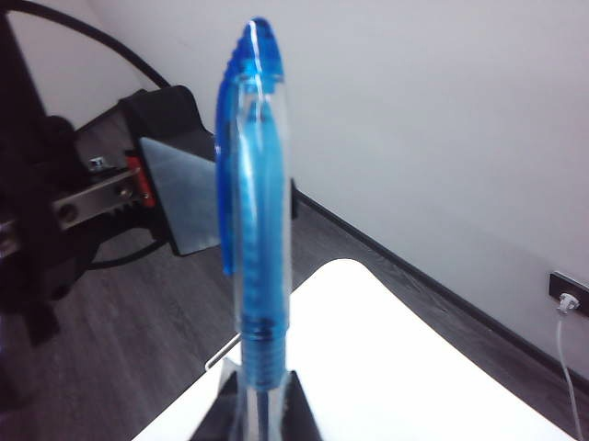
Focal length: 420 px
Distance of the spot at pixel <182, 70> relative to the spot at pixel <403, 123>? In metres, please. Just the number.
1.51
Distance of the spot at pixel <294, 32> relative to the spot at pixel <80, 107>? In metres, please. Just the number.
2.18
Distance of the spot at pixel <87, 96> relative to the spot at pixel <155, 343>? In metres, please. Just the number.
1.91
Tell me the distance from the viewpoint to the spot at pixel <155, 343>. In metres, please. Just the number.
1.54
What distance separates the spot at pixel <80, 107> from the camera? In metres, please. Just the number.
2.72
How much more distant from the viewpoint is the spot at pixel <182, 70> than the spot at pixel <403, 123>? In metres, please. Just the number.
1.16
